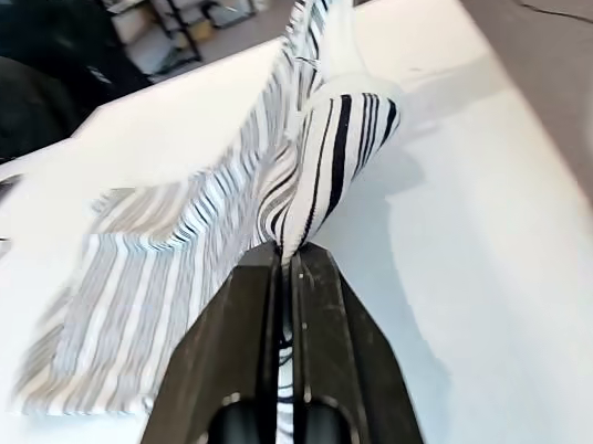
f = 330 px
Taking depth into account, the spot at (190, 337) and the spot at (176, 189) are 14.9 inches apart.
Measured point to point, the spot at (464, 315) and the spot at (256, 272) are 7.5 inches apart.
Between the spot at (176, 189) and the spot at (507, 429), the more distant from the lens is the spot at (176, 189).
Seen from the camera, the spot at (190, 337) lies at a depth of 2.4 inches.
